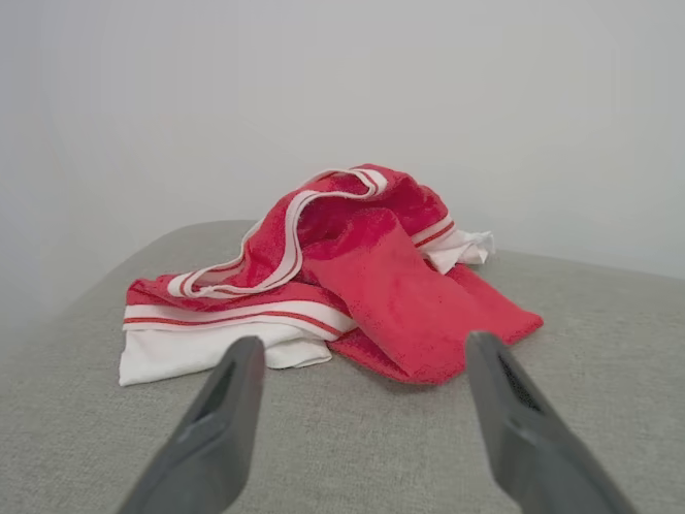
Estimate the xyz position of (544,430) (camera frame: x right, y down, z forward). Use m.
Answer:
(0.031, 0.027, 0.076)

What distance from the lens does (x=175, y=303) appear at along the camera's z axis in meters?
0.321

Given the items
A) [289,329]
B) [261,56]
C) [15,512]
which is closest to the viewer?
[15,512]

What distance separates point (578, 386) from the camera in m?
0.289

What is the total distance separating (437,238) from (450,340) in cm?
10.9

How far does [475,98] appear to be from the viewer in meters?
0.542

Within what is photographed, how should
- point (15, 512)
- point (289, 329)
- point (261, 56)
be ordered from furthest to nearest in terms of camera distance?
point (261, 56), point (289, 329), point (15, 512)

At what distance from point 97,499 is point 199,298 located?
0.118 metres

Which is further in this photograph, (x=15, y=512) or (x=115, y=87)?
(x=115, y=87)

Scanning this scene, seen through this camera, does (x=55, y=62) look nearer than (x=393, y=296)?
No

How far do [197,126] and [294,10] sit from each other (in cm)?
17.8

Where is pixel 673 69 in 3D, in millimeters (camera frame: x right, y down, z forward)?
(329, -188, 491)

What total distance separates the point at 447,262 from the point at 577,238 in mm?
279

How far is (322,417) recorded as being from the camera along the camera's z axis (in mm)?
271

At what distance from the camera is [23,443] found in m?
0.269

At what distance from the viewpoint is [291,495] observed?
0.232m

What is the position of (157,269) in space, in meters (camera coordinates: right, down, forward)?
(-0.158, 0.011, 0.439)

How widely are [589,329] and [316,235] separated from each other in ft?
0.651

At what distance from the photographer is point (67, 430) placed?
0.275 metres

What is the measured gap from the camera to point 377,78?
0.555 meters

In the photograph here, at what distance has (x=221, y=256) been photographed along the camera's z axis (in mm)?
450

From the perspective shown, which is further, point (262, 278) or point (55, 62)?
point (55, 62)

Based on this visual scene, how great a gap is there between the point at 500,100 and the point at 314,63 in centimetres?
20.5
